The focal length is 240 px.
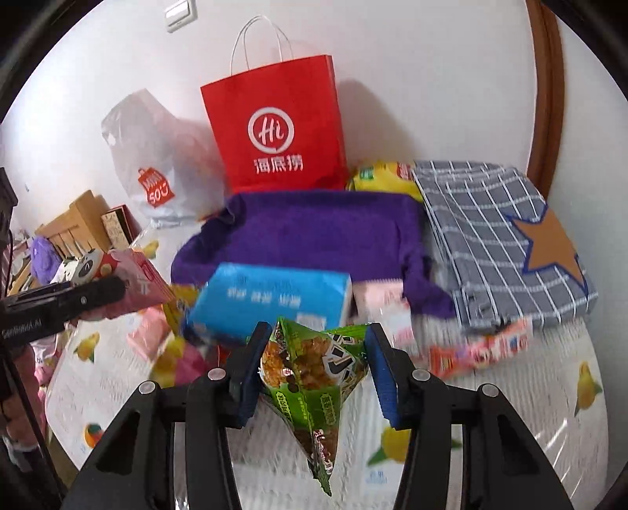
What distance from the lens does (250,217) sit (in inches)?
17.11

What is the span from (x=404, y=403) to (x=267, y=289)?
180 mm

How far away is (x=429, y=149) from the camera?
43.3cm

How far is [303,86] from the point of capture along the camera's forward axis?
0.285 m

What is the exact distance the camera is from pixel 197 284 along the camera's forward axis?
0.316 m

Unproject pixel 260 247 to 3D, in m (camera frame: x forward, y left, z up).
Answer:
(0.367, 0.091, 0.030)

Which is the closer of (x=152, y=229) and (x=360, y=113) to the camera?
(x=360, y=113)

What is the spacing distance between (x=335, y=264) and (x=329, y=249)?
3.1 cm

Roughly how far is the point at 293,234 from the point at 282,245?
0.096ft

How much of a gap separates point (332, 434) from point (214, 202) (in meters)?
0.487

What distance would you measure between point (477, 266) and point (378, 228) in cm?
16.2

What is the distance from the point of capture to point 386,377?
0.077m

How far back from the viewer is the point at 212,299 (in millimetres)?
228

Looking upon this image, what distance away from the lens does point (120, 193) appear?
0.624 metres

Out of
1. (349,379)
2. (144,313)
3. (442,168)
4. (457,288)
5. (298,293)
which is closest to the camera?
(349,379)

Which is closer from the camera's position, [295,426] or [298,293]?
[295,426]

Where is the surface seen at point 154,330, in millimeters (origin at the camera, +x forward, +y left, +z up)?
(253, 215, -83)

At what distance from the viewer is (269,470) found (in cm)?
15.0

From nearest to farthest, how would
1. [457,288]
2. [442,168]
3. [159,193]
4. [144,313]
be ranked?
[457,288] → [144,313] → [442,168] → [159,193]

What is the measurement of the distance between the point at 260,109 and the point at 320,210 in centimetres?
20.6

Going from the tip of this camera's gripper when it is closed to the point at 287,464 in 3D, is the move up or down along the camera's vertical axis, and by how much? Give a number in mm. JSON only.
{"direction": "down", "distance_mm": 132}

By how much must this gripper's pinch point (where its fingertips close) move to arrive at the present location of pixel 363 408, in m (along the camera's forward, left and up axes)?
(0.059, -0.038, -0.092)

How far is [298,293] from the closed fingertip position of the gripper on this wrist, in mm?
91

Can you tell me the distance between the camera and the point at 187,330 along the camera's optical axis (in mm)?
218

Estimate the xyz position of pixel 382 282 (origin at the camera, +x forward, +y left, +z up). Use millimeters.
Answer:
(244, -65, -16)

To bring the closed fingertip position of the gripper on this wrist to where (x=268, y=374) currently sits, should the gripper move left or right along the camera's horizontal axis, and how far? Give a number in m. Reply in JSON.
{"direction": "left", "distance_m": 0.020}

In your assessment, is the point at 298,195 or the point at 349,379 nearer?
the point at 349,379
